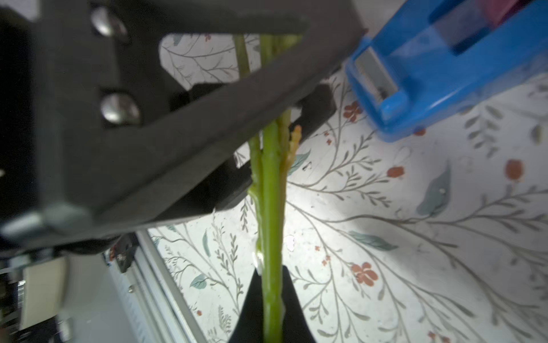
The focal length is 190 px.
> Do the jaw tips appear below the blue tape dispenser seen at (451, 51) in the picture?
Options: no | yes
yes
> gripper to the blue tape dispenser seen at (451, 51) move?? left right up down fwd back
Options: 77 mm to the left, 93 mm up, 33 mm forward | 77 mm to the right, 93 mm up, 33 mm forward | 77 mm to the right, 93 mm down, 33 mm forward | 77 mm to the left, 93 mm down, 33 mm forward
77 mm to the right, 93 mm up, 33 mm forward
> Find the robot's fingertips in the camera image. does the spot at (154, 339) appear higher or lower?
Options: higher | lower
lower
